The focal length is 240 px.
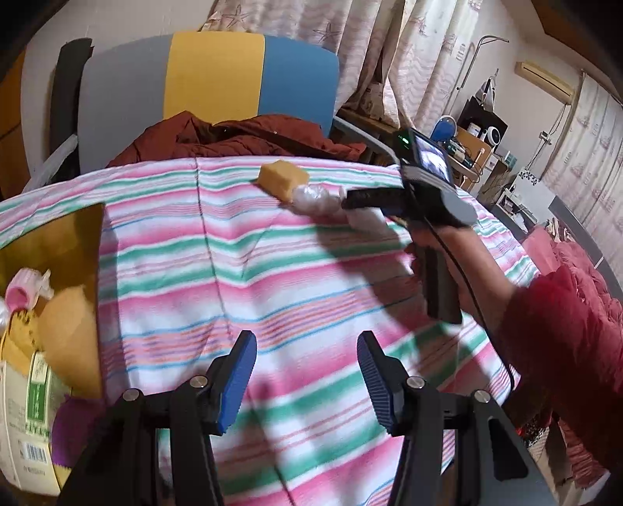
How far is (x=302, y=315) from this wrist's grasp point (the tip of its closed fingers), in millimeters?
82

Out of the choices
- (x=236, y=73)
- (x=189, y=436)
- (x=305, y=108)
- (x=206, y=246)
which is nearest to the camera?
(x=189, y=436)

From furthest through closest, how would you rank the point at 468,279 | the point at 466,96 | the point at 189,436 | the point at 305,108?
1. the point at 466,96
2. the point at 305,108
3. the point at 468,279
4. the point at 189,436

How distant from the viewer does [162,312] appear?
0.178 m

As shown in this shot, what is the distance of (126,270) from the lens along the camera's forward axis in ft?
0.636

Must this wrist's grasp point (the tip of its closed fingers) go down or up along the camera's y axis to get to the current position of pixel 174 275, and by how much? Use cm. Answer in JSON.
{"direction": "up", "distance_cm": 3.2}

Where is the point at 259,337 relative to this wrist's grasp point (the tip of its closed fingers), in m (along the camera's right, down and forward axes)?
(-0.039, 0.020, 0.063)

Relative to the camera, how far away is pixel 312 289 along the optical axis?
0.772 feet

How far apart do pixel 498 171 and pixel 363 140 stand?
2.279m

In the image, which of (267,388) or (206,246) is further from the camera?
(206,246)

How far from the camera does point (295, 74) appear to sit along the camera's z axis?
75.2 centimetres

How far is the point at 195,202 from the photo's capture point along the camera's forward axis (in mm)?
286

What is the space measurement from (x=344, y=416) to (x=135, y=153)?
2.013 ft

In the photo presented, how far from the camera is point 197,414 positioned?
0.198 feet

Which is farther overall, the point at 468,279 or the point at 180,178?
the point at 180,178

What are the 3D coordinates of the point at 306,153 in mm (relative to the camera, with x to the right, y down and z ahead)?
(1, -299, 553)

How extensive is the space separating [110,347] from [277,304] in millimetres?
156

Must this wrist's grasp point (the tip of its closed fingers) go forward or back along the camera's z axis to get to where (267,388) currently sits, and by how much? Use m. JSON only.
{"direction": "forward", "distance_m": 0.032}

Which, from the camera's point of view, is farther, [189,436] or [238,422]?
[238,422]

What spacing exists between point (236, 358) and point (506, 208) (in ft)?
9.986

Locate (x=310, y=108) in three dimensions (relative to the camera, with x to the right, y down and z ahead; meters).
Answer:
(0.018, -0.727, 0.884)

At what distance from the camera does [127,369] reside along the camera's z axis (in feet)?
0.446

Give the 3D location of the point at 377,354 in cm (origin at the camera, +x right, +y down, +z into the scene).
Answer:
(3.0, 3.5, 9.6)

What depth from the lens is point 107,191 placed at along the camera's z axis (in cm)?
26.3

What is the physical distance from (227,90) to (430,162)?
0.852m

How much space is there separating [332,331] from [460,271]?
0.131 m

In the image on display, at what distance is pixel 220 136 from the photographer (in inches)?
19.95
